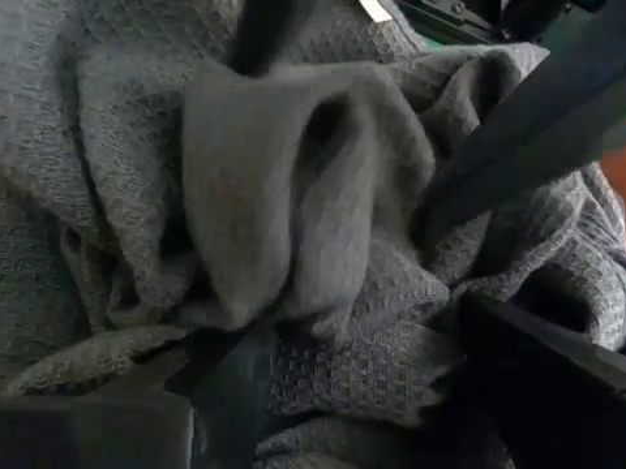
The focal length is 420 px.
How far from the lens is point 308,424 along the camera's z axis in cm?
7.6

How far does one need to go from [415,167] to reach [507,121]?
0.019 meters

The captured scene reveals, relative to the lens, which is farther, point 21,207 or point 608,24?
point 21,207

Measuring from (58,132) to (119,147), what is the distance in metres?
0.012

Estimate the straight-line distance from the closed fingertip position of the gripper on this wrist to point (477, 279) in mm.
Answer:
30

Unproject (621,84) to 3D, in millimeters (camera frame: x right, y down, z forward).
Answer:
(45, -22, 58)

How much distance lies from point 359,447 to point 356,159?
0.053 meters

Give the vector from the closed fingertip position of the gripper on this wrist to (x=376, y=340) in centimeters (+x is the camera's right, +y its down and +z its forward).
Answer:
(-0.6, 0.1, -3.1)

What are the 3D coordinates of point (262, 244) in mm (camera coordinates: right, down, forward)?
(-8, 2, 71)

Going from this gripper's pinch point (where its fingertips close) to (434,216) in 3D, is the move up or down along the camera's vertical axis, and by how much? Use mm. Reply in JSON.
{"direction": "up", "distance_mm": 22}

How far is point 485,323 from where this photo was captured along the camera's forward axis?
7.7cm

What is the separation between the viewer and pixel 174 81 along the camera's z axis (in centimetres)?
8.1

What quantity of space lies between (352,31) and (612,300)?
0.078 meters

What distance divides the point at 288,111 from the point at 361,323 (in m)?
0.039

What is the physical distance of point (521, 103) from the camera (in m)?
0.067

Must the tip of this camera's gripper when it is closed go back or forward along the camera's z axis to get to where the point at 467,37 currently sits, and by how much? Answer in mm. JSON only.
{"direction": "forward", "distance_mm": 215}

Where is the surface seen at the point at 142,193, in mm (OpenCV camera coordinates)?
(-30, -7, 78)

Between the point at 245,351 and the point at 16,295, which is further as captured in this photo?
the point at 16,295

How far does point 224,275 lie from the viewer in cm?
7.4

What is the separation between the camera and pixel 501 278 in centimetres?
8.3

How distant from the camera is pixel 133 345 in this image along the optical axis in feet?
0.243

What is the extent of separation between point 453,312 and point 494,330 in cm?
1.5

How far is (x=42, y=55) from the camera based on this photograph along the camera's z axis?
0.076 meters

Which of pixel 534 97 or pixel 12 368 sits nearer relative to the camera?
pixel 534 97

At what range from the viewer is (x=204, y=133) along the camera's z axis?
74 mm
